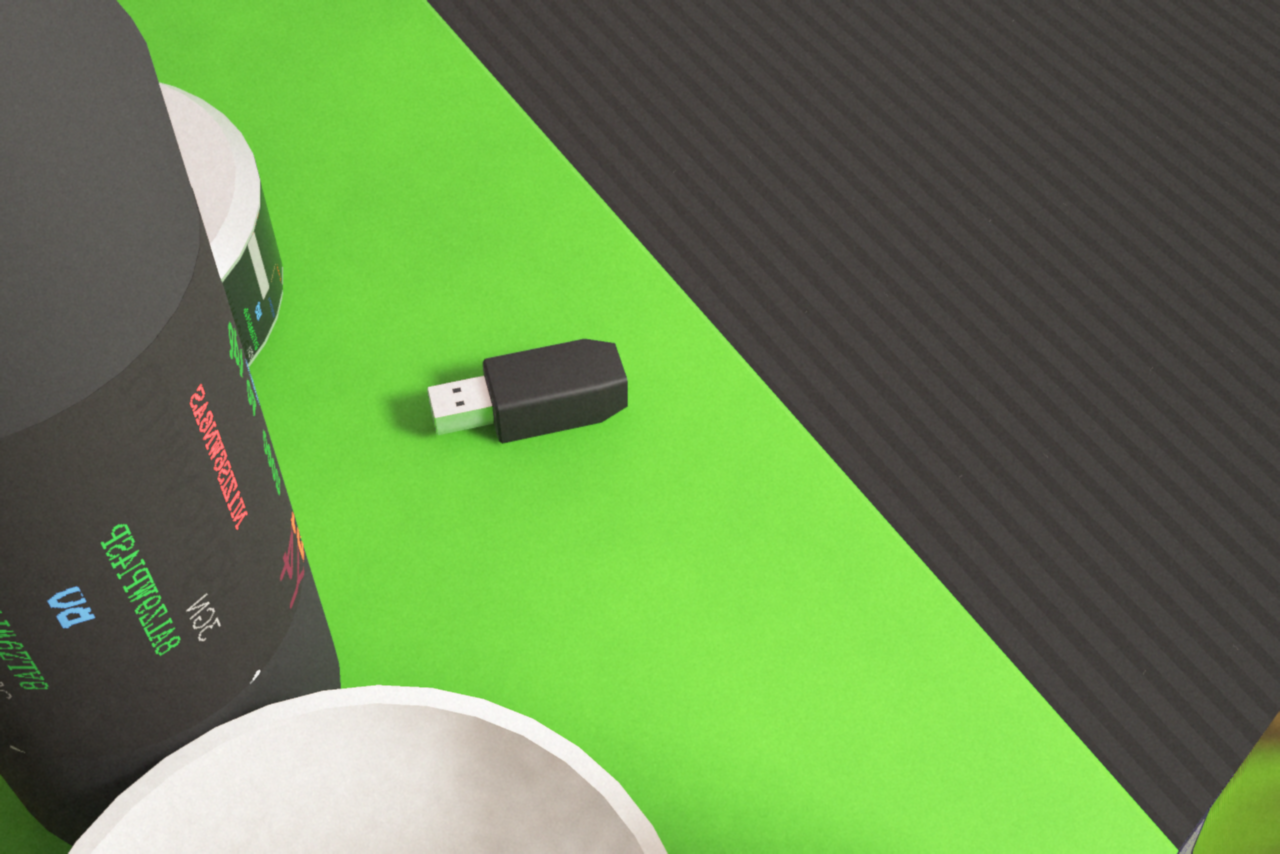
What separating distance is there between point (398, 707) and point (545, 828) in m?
0.03

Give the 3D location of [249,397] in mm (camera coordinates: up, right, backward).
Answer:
(4, -54, -214)

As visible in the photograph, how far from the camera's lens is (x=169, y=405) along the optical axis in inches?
7.42

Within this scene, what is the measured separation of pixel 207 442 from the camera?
200 mm

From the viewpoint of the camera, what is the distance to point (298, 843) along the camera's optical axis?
0.25 m

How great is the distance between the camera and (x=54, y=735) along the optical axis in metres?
0.22

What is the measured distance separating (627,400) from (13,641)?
14.3cm

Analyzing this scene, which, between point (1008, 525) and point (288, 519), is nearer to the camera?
point (288, 519)

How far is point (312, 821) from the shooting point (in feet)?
0.82

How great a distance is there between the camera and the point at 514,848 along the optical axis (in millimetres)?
248

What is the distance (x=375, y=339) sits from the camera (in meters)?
0.33

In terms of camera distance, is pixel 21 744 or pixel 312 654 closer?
pixel 21 744

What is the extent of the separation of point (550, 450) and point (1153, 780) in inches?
34.93

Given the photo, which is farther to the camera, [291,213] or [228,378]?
[291,213]

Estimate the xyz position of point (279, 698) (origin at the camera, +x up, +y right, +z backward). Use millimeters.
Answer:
(-44, -58, -248)

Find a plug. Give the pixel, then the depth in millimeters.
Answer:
(536, 391), 307 millimeters

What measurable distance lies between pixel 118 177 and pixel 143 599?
65 mm

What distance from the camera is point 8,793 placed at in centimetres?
26.9
